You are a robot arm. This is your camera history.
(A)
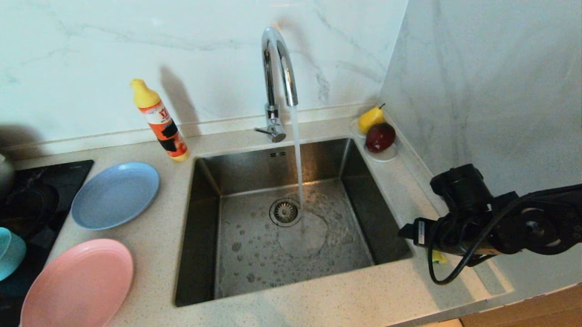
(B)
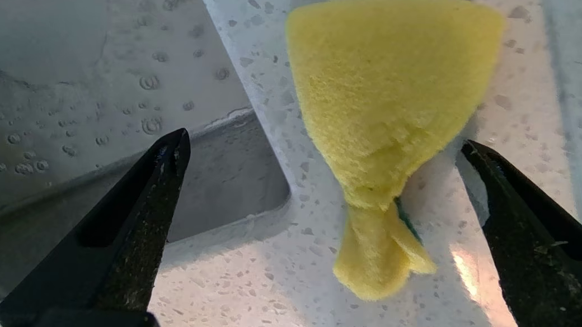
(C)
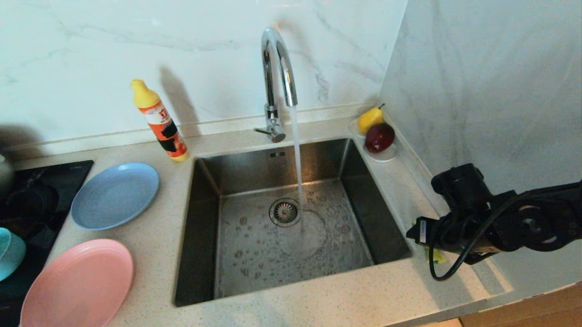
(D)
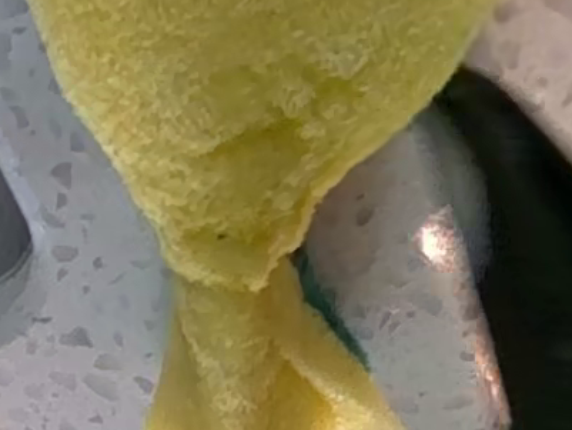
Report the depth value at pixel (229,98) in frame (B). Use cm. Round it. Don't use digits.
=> Thirty-five centimetres.
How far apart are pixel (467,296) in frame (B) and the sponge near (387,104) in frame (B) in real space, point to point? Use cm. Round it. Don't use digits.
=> Ten centimetres.
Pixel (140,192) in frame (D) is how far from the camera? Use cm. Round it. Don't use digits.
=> Twelve centimetres.
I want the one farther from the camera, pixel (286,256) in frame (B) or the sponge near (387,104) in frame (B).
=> Pixel (286,256) in frame (B).
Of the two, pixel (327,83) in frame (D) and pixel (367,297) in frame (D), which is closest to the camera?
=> Pixel (327,83) in frame (D).
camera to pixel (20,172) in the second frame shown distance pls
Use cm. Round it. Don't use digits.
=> Forty centimetres.
